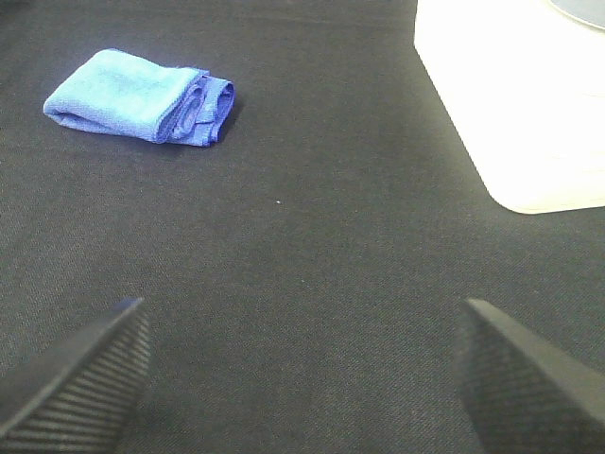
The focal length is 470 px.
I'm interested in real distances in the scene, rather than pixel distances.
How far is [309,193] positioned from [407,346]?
0.162 metres

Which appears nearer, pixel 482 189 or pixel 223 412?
pixel 223 412

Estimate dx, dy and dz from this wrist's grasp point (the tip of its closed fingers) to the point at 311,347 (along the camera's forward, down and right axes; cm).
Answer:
(22.3, 6.8, 0.6)

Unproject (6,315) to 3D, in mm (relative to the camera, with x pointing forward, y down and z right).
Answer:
(357, 78, -222)

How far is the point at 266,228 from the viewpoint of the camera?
0.410m

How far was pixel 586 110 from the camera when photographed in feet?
1.043

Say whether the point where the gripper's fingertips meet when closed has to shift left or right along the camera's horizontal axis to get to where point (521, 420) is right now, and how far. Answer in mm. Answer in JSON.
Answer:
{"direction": "right", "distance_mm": 41}

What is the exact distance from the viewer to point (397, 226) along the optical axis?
412 millimetres

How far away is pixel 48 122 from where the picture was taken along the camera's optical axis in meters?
0.492

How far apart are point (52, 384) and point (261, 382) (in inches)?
10.46

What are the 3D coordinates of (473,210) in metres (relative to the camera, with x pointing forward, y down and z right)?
(0.423, 0.000, 0.152)

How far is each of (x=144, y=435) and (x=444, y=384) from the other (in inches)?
7.94

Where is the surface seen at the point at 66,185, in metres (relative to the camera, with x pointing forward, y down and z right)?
(0.439, -0.023, -0.217)

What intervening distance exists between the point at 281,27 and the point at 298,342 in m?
0.424

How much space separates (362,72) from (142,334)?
0.487 m

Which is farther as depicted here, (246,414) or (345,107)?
(345,107)

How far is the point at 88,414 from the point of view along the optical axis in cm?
8.8

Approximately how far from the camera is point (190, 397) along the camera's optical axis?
0.321 meters

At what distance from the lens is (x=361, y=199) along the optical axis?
0.431 metres

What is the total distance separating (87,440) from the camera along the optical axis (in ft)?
0.288

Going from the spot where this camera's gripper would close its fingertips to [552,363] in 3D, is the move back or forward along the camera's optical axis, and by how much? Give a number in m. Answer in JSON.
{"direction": "back", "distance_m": 0.034}

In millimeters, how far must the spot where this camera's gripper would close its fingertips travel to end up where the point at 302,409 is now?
221

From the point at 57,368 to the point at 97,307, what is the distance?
304 mm

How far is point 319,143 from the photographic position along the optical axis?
476mm

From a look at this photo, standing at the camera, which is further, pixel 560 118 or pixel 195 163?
pixel 195 163
